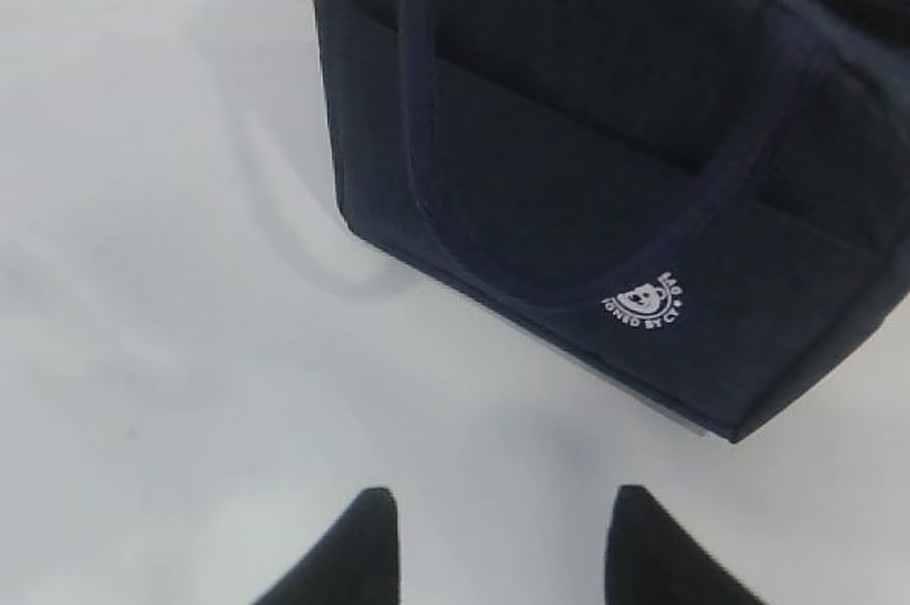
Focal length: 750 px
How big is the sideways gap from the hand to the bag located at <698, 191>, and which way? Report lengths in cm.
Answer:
right: 5.9 cm
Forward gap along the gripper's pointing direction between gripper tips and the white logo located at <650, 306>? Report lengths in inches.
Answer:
7.0 in
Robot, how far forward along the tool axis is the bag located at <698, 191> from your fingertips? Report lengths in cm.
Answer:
12.7 cm
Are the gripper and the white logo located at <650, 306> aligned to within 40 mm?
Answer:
no
